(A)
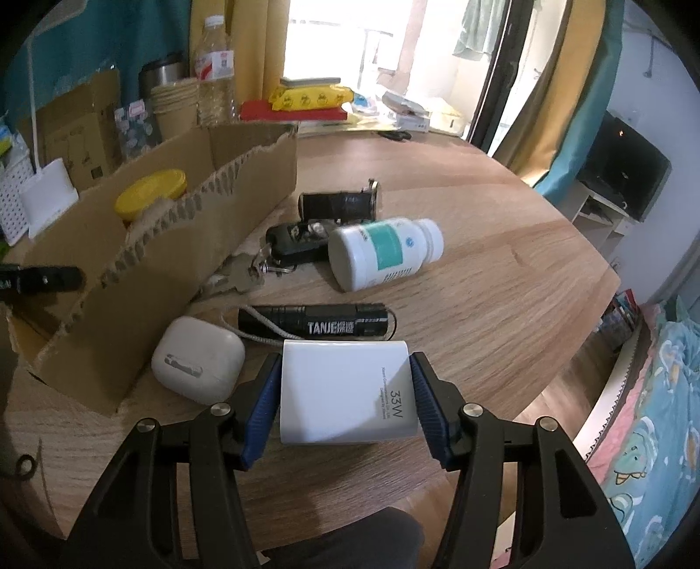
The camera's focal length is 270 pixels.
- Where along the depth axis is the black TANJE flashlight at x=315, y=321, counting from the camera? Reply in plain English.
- 149mm from the camera.
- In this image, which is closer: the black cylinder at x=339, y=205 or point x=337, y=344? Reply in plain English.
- The nearer one is point x=337, y=344.
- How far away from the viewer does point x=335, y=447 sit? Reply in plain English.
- The camera is 121mm from point x=335, y=447.
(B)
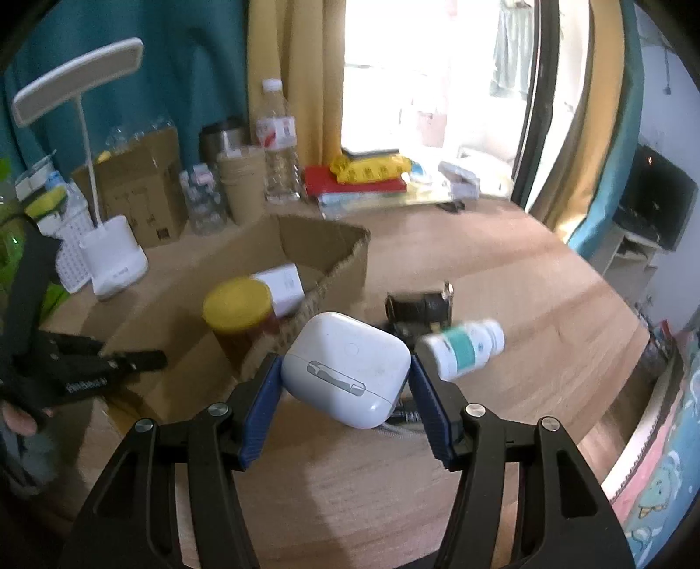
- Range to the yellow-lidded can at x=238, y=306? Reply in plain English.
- Roughly 187mm from the viewpoint.
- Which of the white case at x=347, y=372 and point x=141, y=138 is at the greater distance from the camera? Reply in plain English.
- Point x=141, y=138 is further.
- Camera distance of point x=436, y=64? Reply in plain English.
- 1518mm or so.
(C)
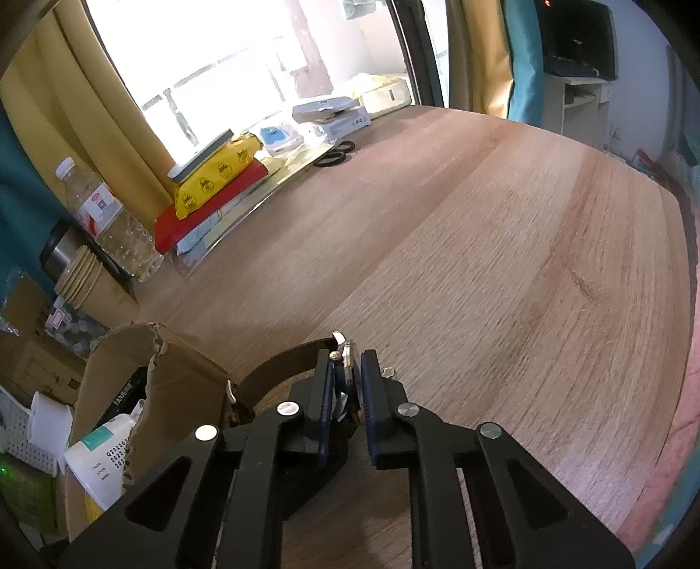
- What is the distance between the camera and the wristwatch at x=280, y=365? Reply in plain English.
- Roughly 138mm from the viewpoint.
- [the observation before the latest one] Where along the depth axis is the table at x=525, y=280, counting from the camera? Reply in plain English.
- 312mm, roughly.
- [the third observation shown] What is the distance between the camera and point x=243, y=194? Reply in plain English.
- Roughly 322mm.
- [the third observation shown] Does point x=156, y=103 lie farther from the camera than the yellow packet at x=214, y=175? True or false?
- True
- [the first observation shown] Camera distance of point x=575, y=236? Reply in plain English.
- 299mm.
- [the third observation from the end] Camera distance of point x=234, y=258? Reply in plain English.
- 193mm or so.
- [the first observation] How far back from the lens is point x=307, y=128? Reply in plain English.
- It's about 384mm away.
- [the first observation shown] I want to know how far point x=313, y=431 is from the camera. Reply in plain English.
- 93mm, roughly.
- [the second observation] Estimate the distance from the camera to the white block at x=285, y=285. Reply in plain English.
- 255mm or so.
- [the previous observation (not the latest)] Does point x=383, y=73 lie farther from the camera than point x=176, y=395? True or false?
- True
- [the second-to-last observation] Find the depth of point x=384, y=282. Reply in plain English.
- Looks like 310mm.
